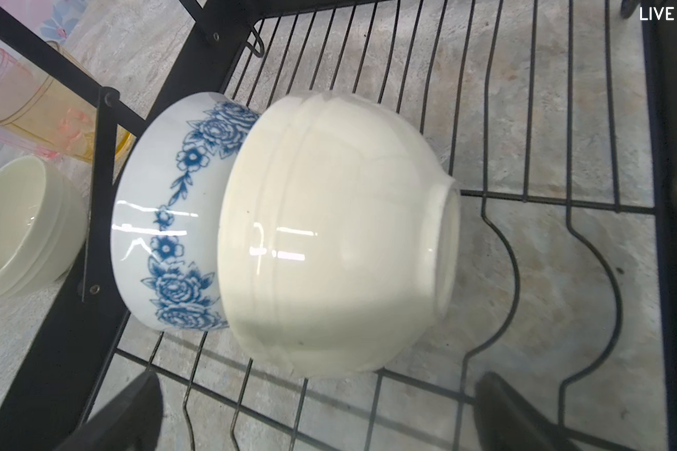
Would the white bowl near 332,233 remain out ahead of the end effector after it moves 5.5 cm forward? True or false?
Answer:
False
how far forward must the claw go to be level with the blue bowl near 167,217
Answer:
5.0 cm
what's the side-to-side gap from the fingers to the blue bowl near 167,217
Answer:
Left by 5.4 cm
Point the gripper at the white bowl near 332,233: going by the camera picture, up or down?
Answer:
Up
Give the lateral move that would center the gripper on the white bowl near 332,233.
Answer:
Right by 0.5 cm
